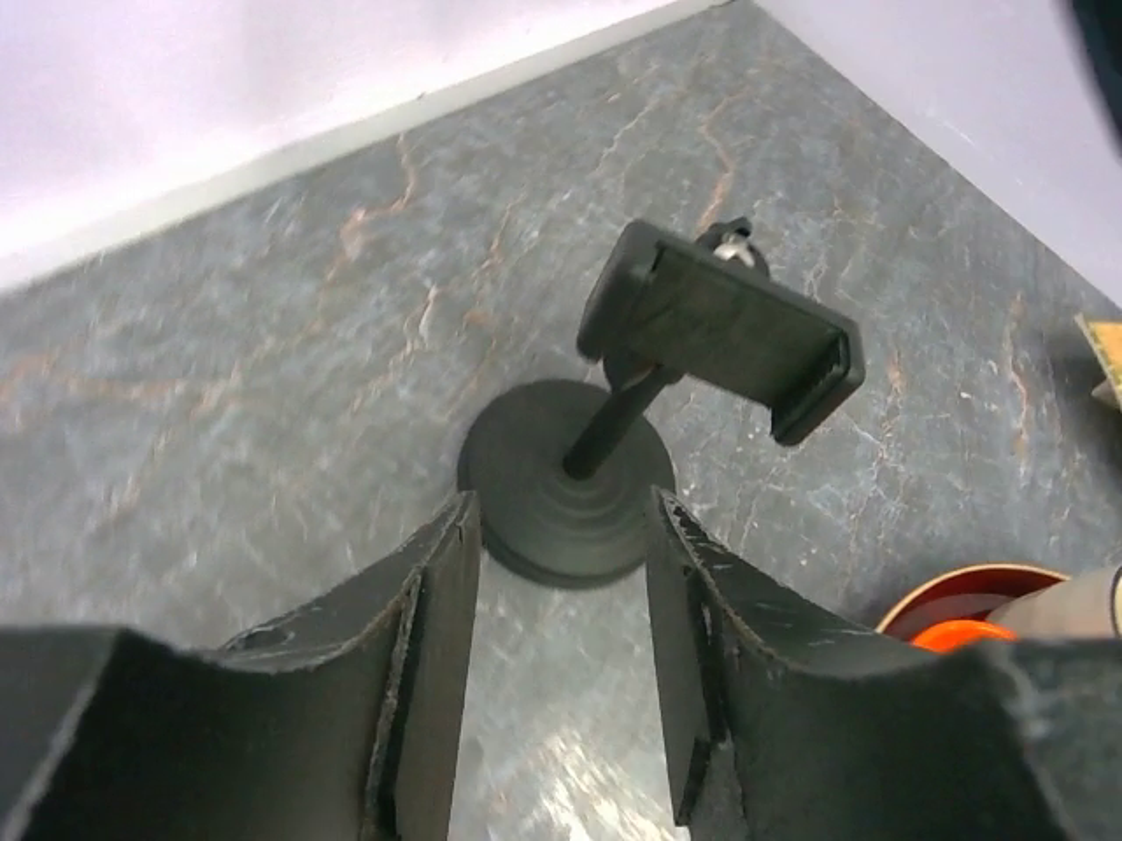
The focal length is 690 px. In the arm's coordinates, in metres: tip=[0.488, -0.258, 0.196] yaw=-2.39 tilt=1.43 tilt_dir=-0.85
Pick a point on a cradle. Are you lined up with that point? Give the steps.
Cradle: pixel (723, 332)
Spot straight below the gripper: (469, 676)
Offset right in the image ≈ 0.046 m
Offset up in the image ≈ 0.060 m
Image right, in the arm's axes = (cos(yaw), sin(yaw)) = (cos(-2.39), sin(-2.39)) = (-0.731, -0.683)
Image up, in the arm's axes = (-sin(yaw), cos(yaw)) = (0.683, -0.731)
Move = offset right · image right + offset up · image up = 0.046 · (-0.731, -0.683) + 0.060 · (0.683, -0.731) = (0.007, -0.075) m
Goal = tip + move = (0.488, -0.258) + (0.007, -0.075) = (0.495, -0.333) m
Length of the move = √(0.007² + (-0.075)²) = 0.075 m
Lined up (within 0.02 m)? 0.075 ≥ 0.02, so no
